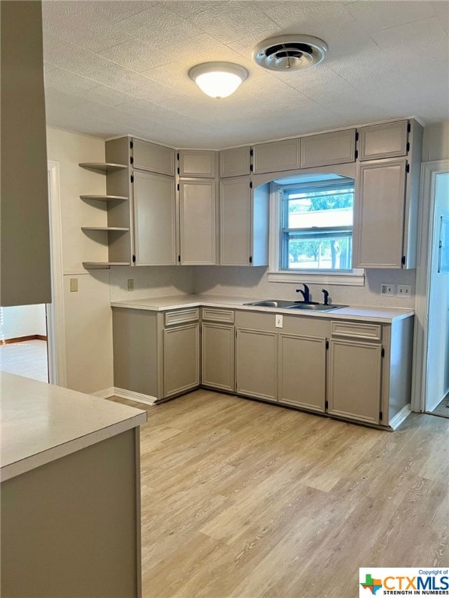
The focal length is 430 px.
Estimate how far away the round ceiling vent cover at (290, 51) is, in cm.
227.7
